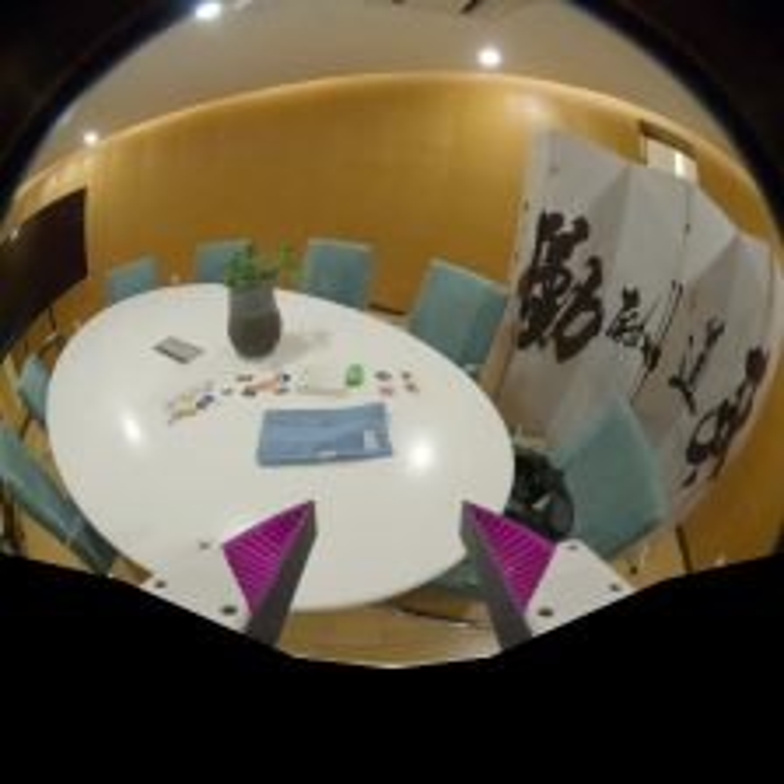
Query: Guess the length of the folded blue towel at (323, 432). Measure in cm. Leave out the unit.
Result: 33
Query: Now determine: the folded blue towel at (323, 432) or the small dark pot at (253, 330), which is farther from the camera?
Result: small dark pot
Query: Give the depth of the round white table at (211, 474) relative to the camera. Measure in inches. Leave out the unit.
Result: 25
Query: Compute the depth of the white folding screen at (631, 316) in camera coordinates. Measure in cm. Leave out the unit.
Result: 107
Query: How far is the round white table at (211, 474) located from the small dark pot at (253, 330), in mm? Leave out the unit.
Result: 516
